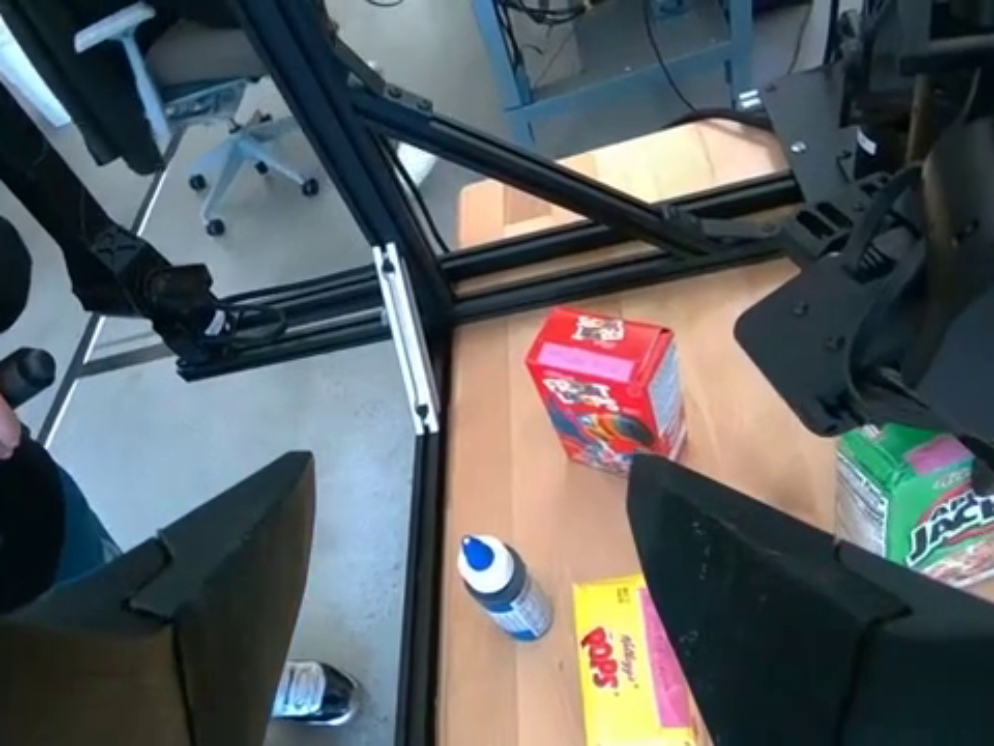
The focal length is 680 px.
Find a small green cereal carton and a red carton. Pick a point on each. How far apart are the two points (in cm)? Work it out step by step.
Small green cereal carton: pixel (949, 531), depth ≈ 29.0 cm
Red carton: pixel (605, 369), depth ≈ 36.6 cm
Offset across the image ≈ 14.7 cm
Depth offset = 36.6 − 29.0 = 7.6 cm
Total distance = √(offset across the image² + depth offset²) = √(14.7² + 7.6²) = 16.5 cm
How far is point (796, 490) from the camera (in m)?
0.409
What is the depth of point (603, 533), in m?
0.439
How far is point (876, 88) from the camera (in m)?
0.398
